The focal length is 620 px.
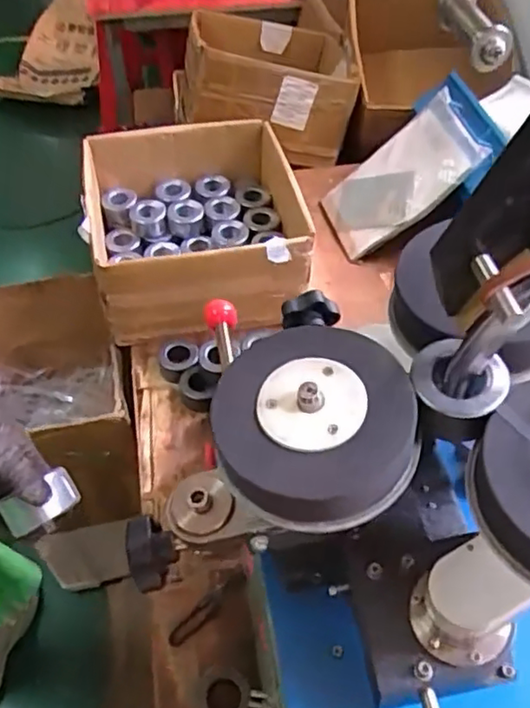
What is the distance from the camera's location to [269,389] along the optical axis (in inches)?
16.24

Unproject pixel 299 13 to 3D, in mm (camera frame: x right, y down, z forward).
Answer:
(86, -851, 1585)

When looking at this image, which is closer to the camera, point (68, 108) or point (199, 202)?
point (199, 202)

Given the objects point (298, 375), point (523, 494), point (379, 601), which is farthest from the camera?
point (379, 601)

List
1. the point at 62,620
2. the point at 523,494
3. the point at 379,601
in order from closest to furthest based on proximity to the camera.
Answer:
the point at 523,494 → the point at 379,601 → the point at 62,620

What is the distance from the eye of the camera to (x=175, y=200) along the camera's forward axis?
1.062 metres

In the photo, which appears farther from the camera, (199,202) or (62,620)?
(62,620)

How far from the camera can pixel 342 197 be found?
1152 millimetres

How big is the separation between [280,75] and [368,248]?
13.52 inches

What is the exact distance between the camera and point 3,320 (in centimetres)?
109.4

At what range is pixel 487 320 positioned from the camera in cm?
37.1

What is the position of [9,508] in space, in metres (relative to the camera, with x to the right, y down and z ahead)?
(-0.217, 0.131, 0.519)

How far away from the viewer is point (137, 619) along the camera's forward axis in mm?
1322

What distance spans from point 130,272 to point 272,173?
0.350 metres

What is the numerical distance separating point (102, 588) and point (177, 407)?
0.659 meters

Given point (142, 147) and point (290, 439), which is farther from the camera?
point (142, 147)

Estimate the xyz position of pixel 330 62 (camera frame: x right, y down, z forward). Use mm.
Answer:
(137, -609, 1321)

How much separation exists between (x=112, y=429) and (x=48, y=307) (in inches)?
13.42

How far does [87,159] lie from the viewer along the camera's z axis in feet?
3.251

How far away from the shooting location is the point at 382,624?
0.467 metres

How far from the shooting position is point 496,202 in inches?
13.52

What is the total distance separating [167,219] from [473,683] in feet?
2.682

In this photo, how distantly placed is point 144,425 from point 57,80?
211.1cm
